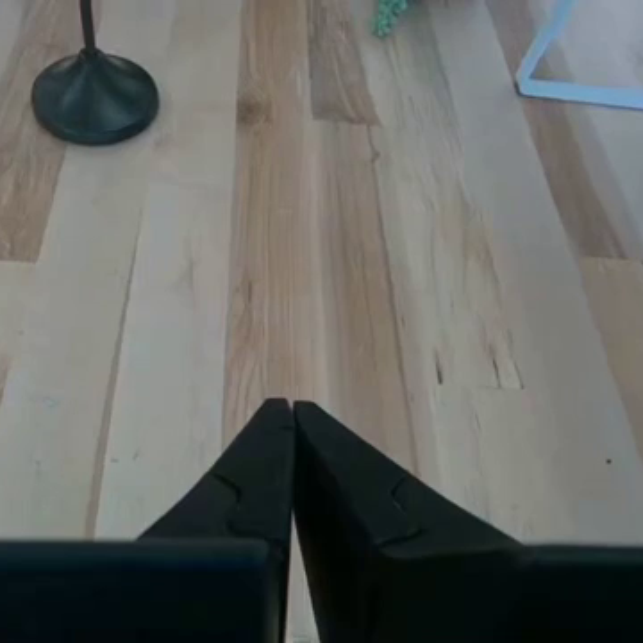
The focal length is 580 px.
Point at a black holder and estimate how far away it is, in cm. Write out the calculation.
Pixel: (95, 90)
Opposite edges: (42, 122), (122, 57)
Apparent size = √((122 − 42)² + (122 − 57)²) = 103 px
Real size ≈ 5.6 cm
Depth = focal length × real size / apparent size = 580 × 5.6 / 103 = 31.5 cm
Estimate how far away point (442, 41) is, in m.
0.379
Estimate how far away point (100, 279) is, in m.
0.259
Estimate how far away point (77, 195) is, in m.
0.283
